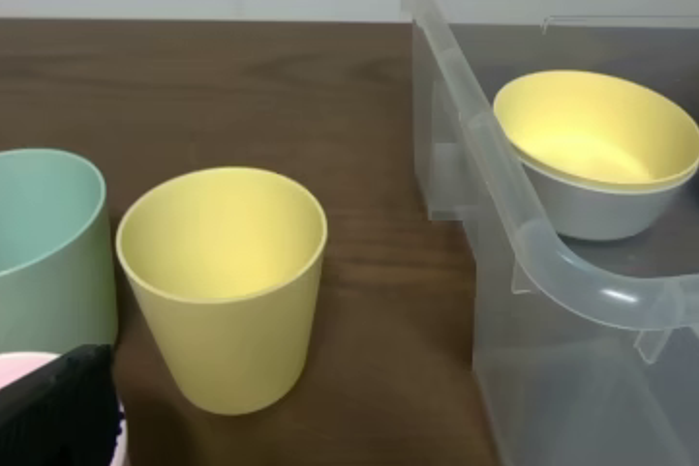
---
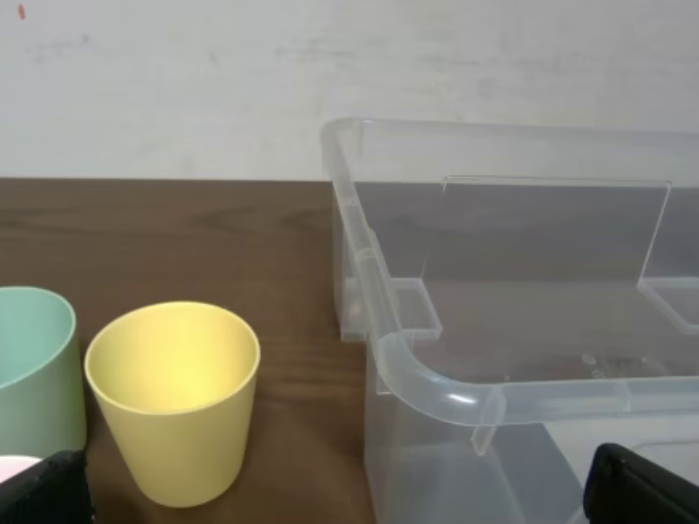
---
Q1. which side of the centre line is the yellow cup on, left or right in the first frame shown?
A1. left

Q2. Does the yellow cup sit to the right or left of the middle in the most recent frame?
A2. left

